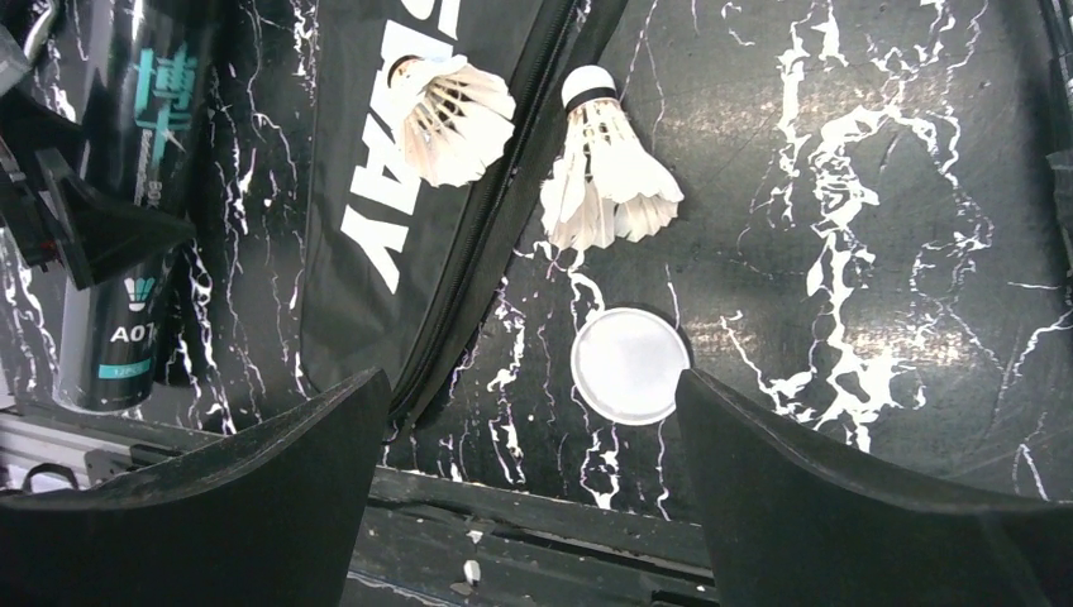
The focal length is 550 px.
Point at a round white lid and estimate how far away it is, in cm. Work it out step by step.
Location: (628, 353)
Endpoints: (609, 419), (646, 311)
Size in pixels = √((646 - 609)² + (419 - 311)²) = 114 px
True size ≈ 6.6 cm
Depth = focal length · true size / size in pixels = 550 · 6.6 / 114 = 31.8 cm
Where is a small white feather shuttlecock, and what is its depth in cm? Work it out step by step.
Location: (452, 100)
Endpoints: (450, 57), (454, 185)
Size in pixels = √((454 - 450)² + (185 - 57)²) = 128 px
True size ≈ 6.4 cm
Depth = focal length · true size / size in pixels = 550 · 6.4 / 128 = 27.5 cm
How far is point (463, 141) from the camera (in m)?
0.289
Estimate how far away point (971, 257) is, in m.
0.230
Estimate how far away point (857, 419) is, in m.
0.261
